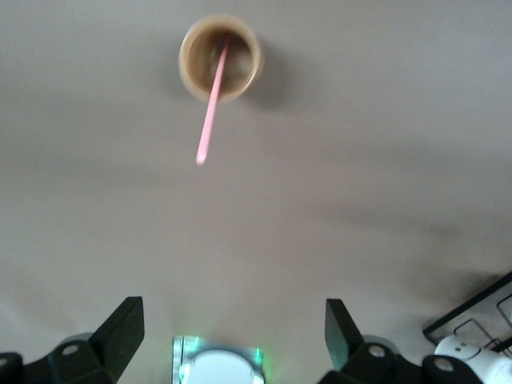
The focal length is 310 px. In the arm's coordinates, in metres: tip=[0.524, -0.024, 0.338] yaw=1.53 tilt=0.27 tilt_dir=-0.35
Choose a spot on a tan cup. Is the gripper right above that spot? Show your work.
Tan cup: at (202, 47)
Spot straight below the gripper: (266, 151)
Error right in the image ≈ -0.074 m
Error up in the image ≈ 0.143 m
Image right, in the arm's axes = (cos(yaw), sin(yaw)) = (cos(1.53), sin(1.53)) = (0.041, 0.999)
Image up, in the arm's axes = (-sin(yaw), cos(yaw)) = (-0.999, 0.041)
Move = error right · image right + error up · image up = -0.074 · (0.041, 0.999) + 0.143 · (-0.999, 0.041) = (-0.146, -0.068) m
Goal = tip + move = (0.524, -0.024) + (-0.146, -0.068) = (0.378, -0.092) m
Distance to move = √((-0.146)² + (-0.068)²) = 0.161 m
Lined up (within 0.02 m)? 0.161 ≥ 0.02, so no
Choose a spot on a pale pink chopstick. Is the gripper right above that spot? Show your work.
Pale pink chopstick: at (214, 96)
Spot straight below the gripper: (266, 151)
Error right in the image ≈ -0.050 m
Error up in the image ≈ 0.092 m
Image right, in the arm's axes = (cos(yaw), sin(yaw)) = (cos(1.53), sin(1.53)) = (0.041, 0.999)
Image up, in the arm's axes = (-sin(yaw), cos(yaw)) = (-0.999, 0.041)
Move = error right · image right + error up · image up = -0.050 · (0.041, 0.999) + 0.092 · (-0.999, 0.041) = (-0.094, -0.046) m
Goal = tip + move = (0.524, -0.024) + (-0.094, -0.046) = (0.430, -0.070) m
Distance to move = √((-0.094)² + (-0.046)²) = 0.105 m
Lined up (within 0.02 m)? 0.105 ≥ 0.02, so no
